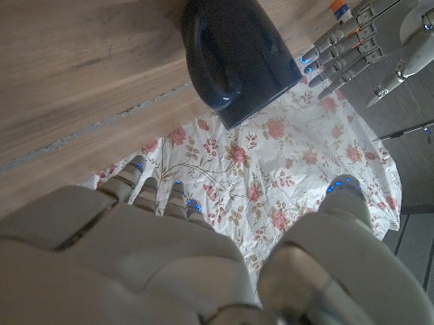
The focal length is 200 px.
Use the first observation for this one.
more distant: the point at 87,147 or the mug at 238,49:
point at 87,147
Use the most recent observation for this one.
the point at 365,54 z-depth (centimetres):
38.2
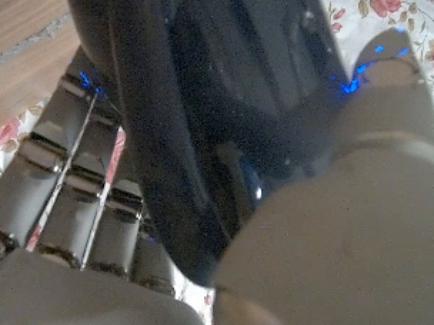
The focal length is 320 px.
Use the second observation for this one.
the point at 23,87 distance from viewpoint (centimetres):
32.6
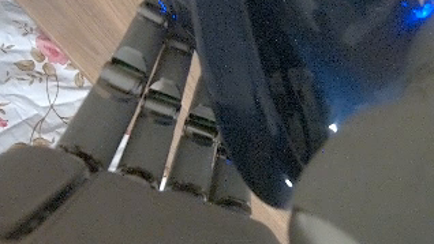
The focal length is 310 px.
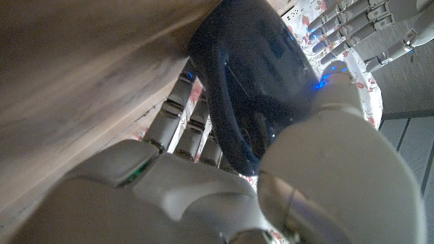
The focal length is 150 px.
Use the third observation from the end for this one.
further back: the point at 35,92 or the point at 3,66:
point at 35,92
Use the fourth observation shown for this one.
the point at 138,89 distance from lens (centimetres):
12.0
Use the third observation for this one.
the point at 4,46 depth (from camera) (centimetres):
43.1
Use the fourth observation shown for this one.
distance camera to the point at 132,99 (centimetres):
12.8
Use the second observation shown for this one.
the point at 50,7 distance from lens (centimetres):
21.1
